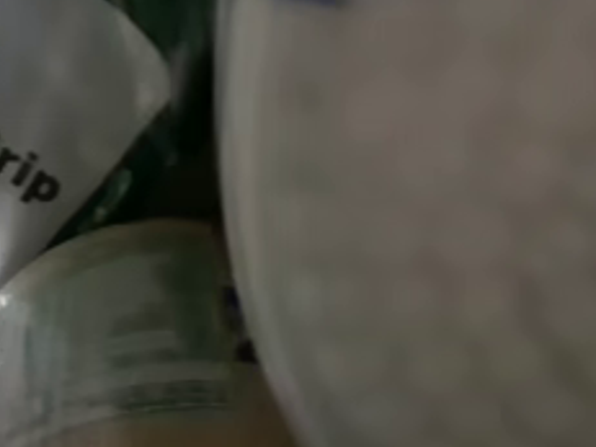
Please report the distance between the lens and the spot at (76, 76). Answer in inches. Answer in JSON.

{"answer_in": 4.4}

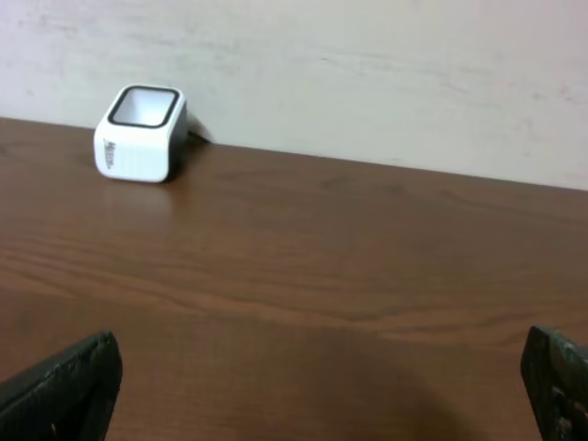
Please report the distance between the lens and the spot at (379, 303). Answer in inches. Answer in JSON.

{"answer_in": 13.6}

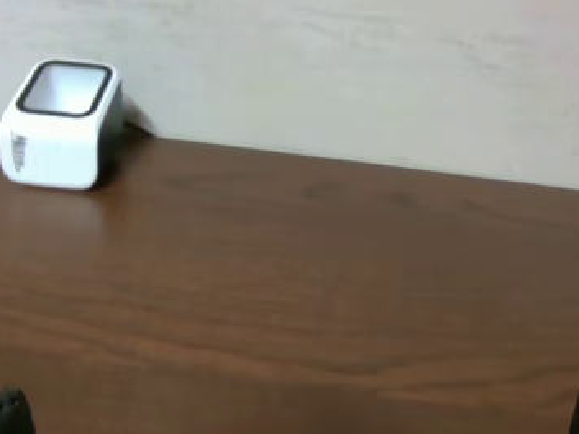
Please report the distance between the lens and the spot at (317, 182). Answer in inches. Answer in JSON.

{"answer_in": 21.9}

